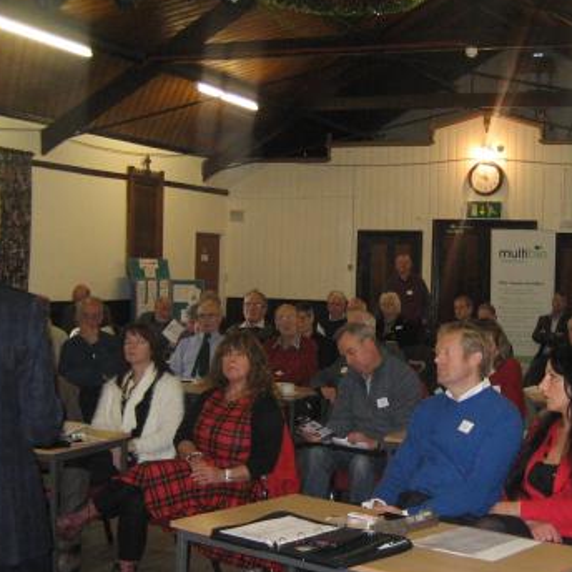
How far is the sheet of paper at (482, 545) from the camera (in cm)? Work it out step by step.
Edge pixels: (412, 541), (535, 544)
True span ≈ 38.1 cm
Span in pixels = √((535 − 412)² + (544 − 541)²) = 123 px
Focal length ≈ 1010 px
Distance from the camera = focal length × true span ÷ span in pixels = 1010 × 38.1 ÷ 123 = 312.9 cm
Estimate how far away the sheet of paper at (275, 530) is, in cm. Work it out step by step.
Edge pixels: (213, 535), (337, 527)
True span ≈ 39.2 cm
Span in pixels = √((337 − 213)² + (535 − 527)²) = 124 px
Distance from the camera = focal length × true span ÷ span in pixels = 1010 × 39.2 ÷ 124 = 319.3 cm
